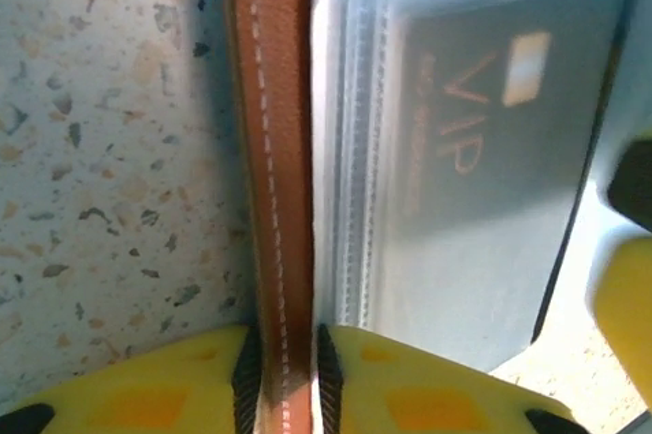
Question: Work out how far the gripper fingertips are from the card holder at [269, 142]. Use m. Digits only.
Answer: 0.041

